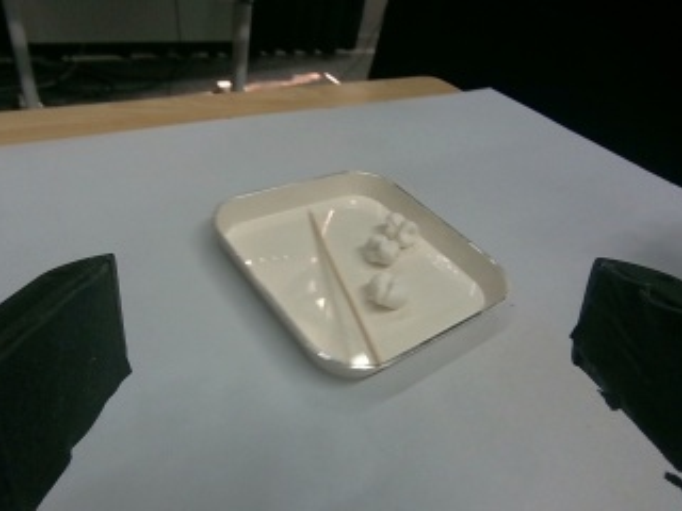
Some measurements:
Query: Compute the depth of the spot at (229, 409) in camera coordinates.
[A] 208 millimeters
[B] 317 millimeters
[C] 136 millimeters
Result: [A] 208 millimeters
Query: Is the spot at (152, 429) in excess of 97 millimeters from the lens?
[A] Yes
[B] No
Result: [A] Yes
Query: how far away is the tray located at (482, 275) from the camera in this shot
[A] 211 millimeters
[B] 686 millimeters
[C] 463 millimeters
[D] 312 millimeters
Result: [D] 312 millimeters
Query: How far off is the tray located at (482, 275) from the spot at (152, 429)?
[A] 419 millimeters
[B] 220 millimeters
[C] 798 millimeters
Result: [B] 220 millimeters
